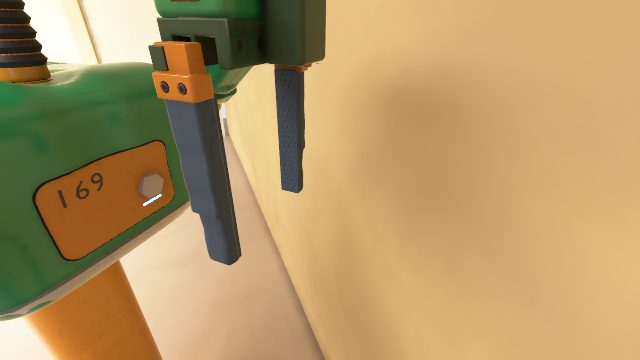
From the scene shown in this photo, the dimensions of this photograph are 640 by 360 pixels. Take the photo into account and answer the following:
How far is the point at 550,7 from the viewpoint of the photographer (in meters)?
0.219

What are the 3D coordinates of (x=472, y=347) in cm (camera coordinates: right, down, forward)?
(19.1, 20.9, 35.6)

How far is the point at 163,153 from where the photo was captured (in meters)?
0.349

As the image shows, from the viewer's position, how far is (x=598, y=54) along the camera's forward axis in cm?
19.8

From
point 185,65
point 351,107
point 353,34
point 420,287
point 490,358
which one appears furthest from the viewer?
point 351,107

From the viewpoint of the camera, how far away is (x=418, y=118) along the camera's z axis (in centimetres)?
37.2

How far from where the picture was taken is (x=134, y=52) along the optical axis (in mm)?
2440

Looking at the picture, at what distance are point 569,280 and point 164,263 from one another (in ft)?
5.257

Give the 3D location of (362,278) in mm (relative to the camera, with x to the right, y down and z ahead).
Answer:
(92, 214, 619)

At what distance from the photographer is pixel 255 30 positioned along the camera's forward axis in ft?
0.433

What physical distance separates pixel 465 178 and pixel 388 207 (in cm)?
16.9

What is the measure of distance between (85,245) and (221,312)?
3.465ft

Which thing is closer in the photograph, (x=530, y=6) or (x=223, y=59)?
(x=223, y=59)

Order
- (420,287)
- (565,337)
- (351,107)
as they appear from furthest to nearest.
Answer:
1. (351,107)
2. (420,287)
3. (565,337)

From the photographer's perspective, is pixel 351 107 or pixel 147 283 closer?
pixel 351 107

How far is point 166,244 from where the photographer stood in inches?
61.85

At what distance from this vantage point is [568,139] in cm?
22.3

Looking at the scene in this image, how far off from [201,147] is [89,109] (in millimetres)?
224

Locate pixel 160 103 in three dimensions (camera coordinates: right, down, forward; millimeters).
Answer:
(-186, -89, 332)

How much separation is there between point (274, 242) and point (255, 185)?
0.494 m

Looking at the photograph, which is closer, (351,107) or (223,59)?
(223,59)

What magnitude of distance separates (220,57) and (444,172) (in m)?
0.301

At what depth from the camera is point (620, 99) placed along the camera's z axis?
7.54 inches
